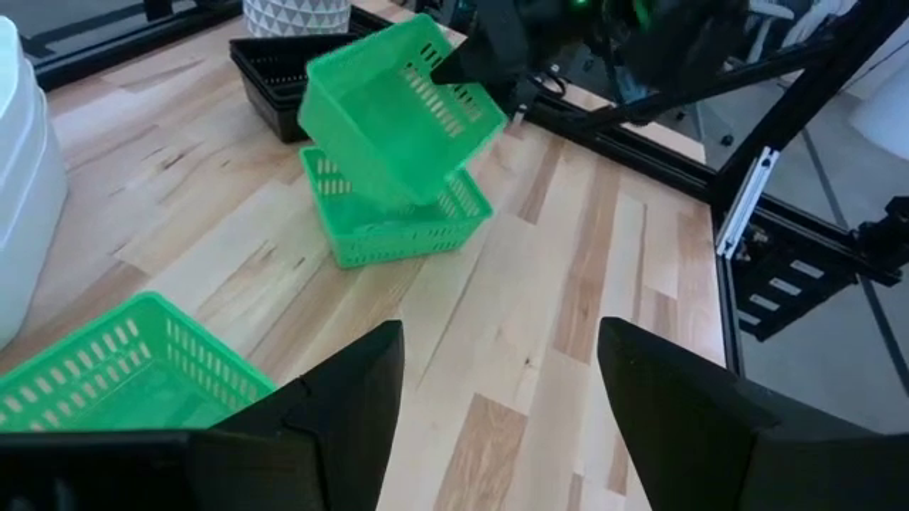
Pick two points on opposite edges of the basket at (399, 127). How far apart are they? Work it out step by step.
Actual size ≈ 12.8 cm
Opposite edges: (346, 45), (446, 178)
Size in the image = √((446 - 346)² + (178 - 45)²) = 166 px
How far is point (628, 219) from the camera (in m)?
0.59
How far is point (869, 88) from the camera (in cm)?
359.0
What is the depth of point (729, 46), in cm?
27.8
